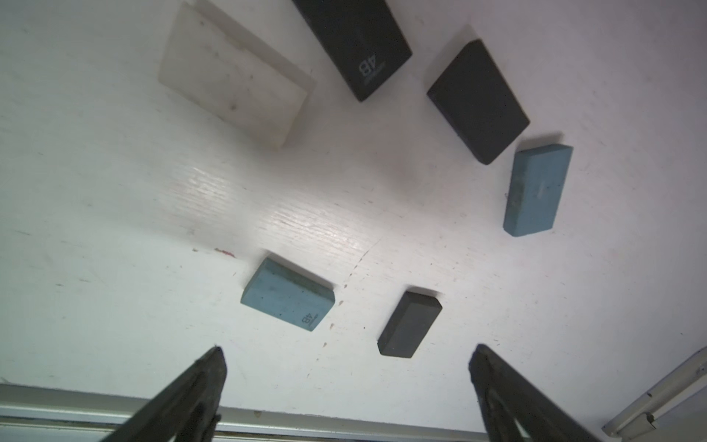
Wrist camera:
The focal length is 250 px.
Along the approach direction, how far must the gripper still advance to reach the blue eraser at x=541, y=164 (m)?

0.059 m.

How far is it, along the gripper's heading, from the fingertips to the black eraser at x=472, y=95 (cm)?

5.2 cm.

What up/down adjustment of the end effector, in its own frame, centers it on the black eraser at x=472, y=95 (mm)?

Up: 84 mm.

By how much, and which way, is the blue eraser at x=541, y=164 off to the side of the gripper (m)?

Right: 0.095 m.

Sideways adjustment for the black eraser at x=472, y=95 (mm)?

Right: 52 mm.

